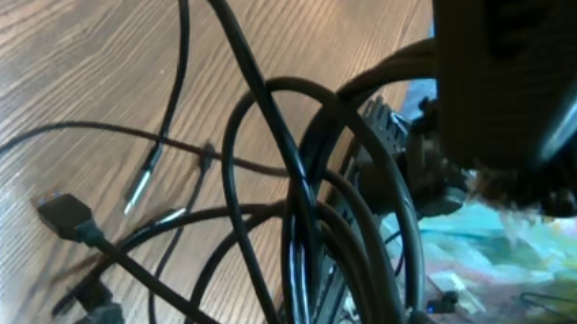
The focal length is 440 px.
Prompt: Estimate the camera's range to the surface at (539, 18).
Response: Close to 6.6 centimeters.

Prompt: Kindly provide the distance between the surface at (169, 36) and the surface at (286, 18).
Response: roughly 17.5 centimeters

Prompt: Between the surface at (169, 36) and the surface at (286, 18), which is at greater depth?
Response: It would be the surface at (286, 18).

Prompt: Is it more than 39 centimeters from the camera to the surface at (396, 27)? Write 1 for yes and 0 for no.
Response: 1

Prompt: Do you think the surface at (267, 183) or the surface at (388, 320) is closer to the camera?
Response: That's the surface at (388, 320).

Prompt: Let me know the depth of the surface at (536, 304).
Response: Somewhere near 148.6 centimeters.

